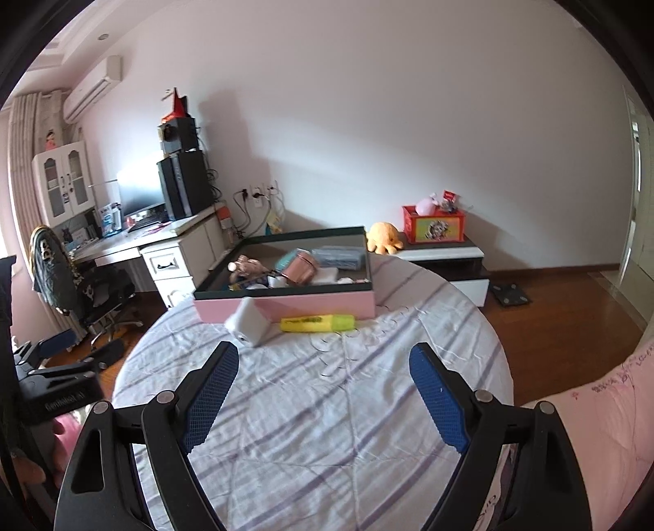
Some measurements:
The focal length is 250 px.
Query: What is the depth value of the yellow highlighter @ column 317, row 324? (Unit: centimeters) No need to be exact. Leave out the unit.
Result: 33
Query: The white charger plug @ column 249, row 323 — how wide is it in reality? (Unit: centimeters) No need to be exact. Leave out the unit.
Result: 5
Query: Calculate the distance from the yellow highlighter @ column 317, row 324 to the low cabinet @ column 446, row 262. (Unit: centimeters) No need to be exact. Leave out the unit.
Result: 113
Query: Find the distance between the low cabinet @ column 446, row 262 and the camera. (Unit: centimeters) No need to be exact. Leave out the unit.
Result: 123
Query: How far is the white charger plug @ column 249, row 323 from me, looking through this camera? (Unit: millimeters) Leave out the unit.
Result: 323
